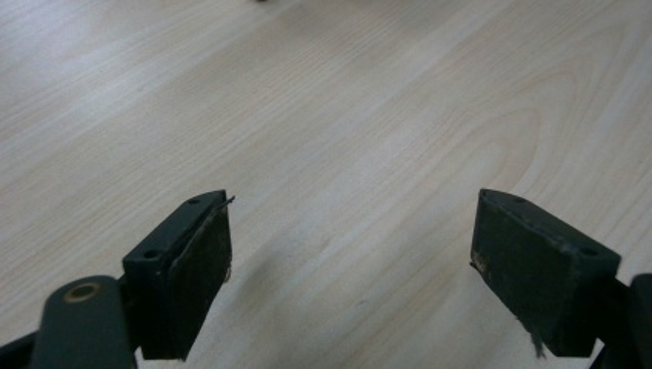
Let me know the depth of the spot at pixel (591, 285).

2.4 inches

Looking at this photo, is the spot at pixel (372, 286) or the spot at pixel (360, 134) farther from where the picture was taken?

The spot at pixel (360, 134)

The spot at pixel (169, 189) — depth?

5.1 inches

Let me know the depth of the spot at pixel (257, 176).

5.2 inches

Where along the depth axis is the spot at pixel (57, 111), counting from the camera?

6.0 inches

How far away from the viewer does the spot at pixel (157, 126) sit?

5.7 inches

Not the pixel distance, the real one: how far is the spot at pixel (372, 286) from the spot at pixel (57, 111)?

6.3 inches

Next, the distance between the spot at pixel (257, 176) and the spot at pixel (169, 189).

1.4 inches

